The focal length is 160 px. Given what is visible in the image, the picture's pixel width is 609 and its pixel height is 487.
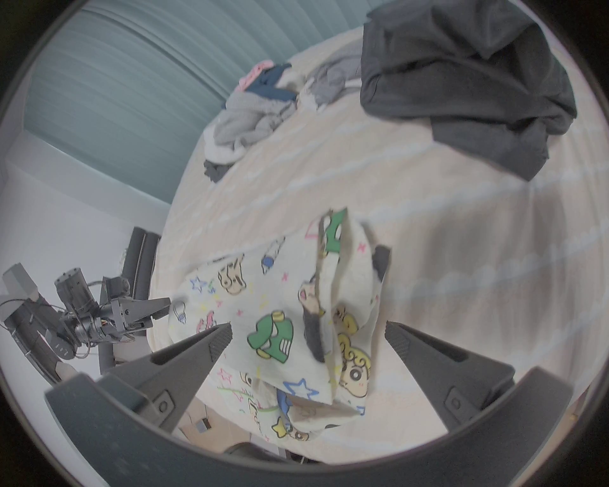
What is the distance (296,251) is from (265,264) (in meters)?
0.04

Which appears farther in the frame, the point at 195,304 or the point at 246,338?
the point at 195,304

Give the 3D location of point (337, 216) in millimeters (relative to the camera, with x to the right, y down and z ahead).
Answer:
(24, -20, 118)

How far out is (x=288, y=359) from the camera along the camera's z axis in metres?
0.11

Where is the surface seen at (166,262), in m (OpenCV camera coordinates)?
(-0.504, 0.070, 0.492)

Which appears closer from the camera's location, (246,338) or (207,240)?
(246,338)

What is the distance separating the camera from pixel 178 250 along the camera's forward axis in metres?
0.44

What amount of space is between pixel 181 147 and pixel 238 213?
1706mm

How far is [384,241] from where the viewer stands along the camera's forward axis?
0.15m

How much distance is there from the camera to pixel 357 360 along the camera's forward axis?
0.10 m

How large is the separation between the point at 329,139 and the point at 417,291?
23.2cm

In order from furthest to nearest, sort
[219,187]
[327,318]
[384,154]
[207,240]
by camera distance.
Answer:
1. [219,187]
2. [207,240]
3. [384,154]
4. [327,318]

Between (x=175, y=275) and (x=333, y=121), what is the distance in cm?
53.5

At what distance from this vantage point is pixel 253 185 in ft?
0.96

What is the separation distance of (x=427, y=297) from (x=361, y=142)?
0.20 meters

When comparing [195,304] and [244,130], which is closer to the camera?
[195,304]

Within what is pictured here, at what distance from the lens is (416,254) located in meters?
0.13

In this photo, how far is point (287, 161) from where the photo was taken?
0.26m

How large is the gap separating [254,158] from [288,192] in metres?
0.17

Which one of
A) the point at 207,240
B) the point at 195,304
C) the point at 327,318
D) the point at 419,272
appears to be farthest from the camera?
the point at 207,240

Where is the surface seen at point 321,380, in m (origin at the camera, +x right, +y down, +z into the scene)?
(0.012, 0.091, 0.089)

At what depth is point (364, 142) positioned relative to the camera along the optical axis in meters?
0.19

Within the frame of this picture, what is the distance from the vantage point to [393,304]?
127mm
